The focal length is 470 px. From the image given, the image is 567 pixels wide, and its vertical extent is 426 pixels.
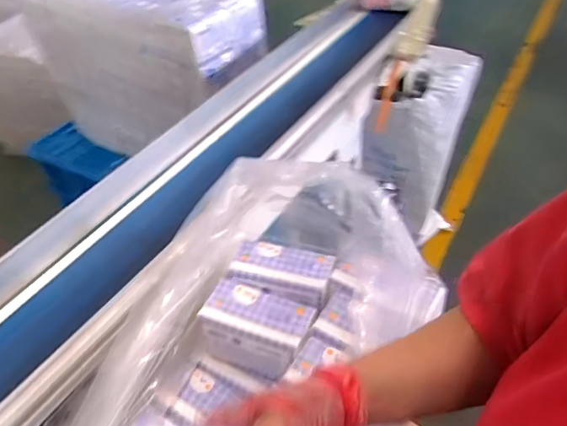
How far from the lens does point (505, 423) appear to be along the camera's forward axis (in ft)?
0.828

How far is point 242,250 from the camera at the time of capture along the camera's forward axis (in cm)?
58.4

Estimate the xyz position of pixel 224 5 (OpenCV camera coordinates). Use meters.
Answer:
(-0.132, -0.462, 1.082)

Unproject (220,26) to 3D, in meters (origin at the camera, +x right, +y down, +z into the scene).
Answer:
(-0.140, -0.412, 1.070)

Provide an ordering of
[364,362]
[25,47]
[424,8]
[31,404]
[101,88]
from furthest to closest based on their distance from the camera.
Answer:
[25,47] → [101,88] → [424,8] → [31,404] → [364,362]

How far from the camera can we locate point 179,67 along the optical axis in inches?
40.97

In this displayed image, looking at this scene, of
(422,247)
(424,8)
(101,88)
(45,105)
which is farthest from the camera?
(45,105)

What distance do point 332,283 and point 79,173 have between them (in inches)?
45.57

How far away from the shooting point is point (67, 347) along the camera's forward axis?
0.453 metres

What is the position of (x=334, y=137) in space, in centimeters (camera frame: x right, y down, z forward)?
(9.8, -14.2, 90.9)

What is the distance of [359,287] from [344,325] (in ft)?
0.182

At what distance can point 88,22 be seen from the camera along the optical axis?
46.28 inches

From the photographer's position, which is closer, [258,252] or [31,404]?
[31,404]

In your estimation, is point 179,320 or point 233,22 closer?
point 179,320

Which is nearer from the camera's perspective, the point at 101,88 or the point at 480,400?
the point at 480,400

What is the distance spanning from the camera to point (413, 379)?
0.335 metres

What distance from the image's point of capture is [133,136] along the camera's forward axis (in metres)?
1.388

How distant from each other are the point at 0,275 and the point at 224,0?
0.792m

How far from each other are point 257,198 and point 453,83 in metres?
0.986

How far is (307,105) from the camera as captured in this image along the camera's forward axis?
1.135m

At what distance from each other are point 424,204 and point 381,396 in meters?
1.373

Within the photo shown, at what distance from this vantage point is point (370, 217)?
52.2 cm

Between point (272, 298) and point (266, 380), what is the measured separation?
0.107 metres
